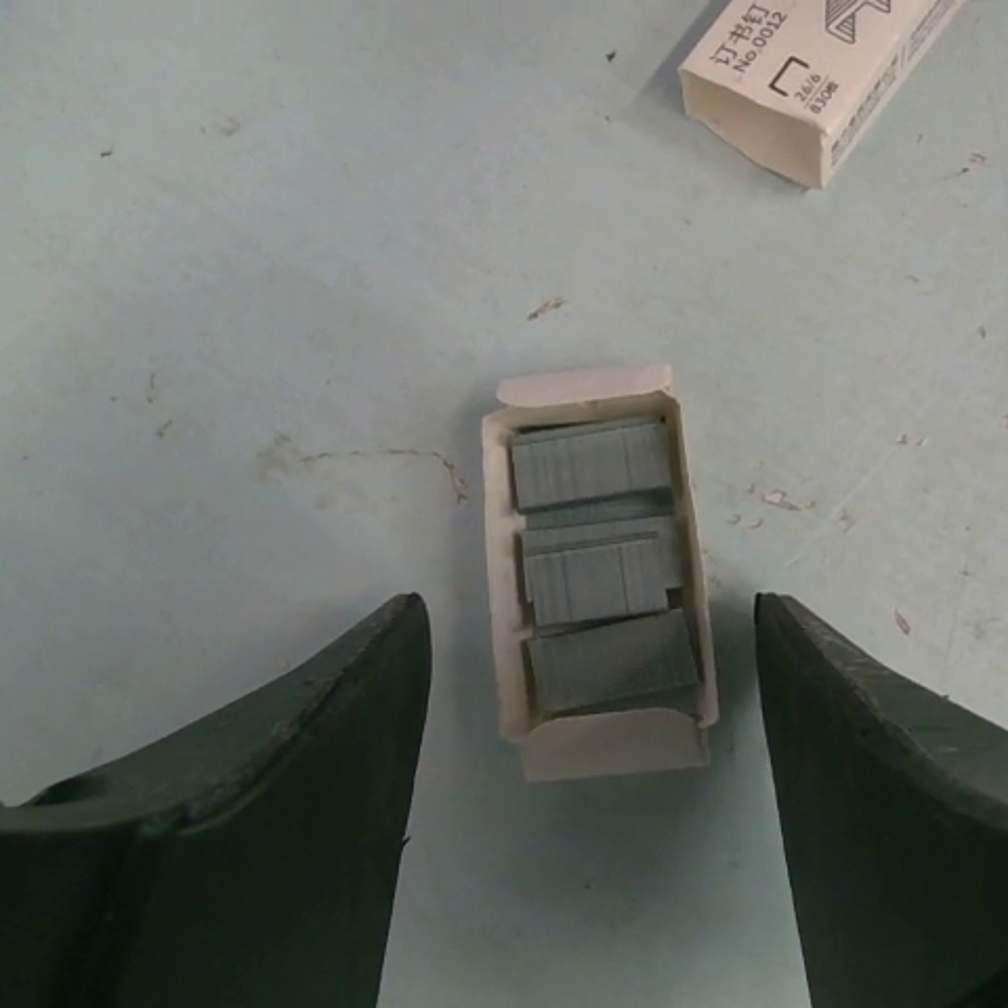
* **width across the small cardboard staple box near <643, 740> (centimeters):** 4
